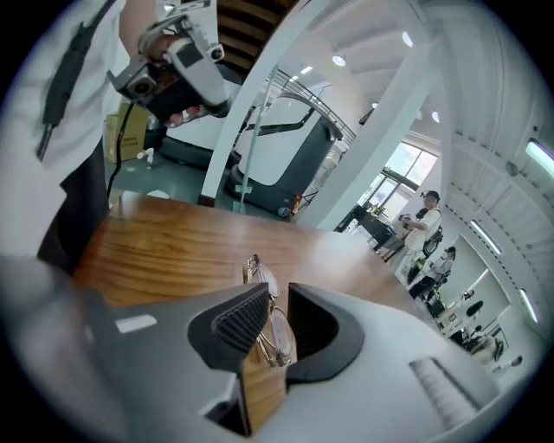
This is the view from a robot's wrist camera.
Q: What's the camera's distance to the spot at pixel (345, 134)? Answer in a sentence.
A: The spot at pixel (345, 134) appears at a camera distance of 220 inches.
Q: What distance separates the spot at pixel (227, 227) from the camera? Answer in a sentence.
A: The spot at pixel (227, 227) has a depth from the camera of 10 inches.
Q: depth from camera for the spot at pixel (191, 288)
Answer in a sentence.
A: Looking through the camera, the spot at pixel (191, 288) is about 5 inches away.
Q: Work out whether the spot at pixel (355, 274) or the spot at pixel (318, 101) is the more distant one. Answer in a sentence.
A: Between the spot at pixel (355, 274) and the spot at pixel (318, 101), the one lying at greater depth is the spot at pixel (318, 101).
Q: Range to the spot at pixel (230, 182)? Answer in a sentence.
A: The camera is separated from the spot at pixel (230, 182) by 46 inches.
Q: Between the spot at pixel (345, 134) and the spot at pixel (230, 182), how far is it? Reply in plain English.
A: Straight-line distance, the spot at pixel (230, 182) to the spot at pixel (345, 134): 280 inches.
